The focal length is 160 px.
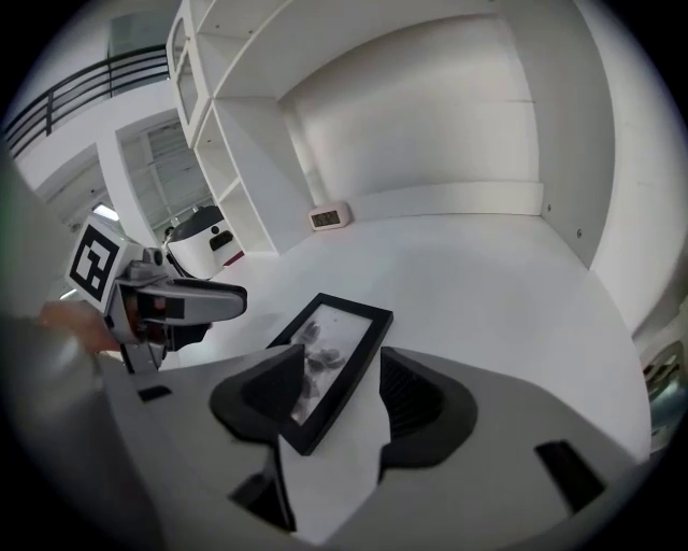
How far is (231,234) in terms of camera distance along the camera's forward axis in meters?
0.921

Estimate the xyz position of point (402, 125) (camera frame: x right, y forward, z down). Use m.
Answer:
(0.155, 0.333, -0.390)

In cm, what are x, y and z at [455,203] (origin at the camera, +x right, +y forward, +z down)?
(27.9, 34.6, -17.0)

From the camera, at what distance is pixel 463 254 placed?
0.223 m

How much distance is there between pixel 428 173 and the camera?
37.7 cm

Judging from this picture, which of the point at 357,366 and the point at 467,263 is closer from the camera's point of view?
the point at 357,366

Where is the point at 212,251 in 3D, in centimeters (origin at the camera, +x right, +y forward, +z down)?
(-80.3, 82.5, -12.2)

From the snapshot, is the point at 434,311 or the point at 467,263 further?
the point at 467,263

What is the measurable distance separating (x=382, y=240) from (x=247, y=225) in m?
0.562

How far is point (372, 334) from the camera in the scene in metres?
0.156

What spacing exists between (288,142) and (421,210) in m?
0.472

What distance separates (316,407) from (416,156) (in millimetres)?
543

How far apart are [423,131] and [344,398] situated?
21.51 inches

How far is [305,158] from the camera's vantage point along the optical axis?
562mm

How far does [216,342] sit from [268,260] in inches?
11.44

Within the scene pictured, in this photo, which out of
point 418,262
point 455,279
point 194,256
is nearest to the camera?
point 455,279

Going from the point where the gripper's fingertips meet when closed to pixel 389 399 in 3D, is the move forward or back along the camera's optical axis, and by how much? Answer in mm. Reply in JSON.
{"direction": "back", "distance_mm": 27}

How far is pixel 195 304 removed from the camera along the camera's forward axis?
0.372 feet

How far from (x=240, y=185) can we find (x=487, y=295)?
602 mm

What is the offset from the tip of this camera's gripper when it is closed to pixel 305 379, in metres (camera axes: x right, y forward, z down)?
(-0.030, 0.030, 0.050)

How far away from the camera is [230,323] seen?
260 millimetres

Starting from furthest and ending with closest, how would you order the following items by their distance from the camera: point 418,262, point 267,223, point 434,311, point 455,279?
point 267,223, point 418,262, point 455,279, point 434,311

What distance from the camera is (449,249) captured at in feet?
0.805

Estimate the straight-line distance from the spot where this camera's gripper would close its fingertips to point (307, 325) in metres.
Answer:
0.098

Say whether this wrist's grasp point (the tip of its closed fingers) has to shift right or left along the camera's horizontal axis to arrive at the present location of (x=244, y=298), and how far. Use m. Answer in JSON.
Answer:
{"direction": "left", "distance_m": 0.098}

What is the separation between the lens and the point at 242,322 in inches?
9.91

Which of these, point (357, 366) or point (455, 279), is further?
point (455, 279)
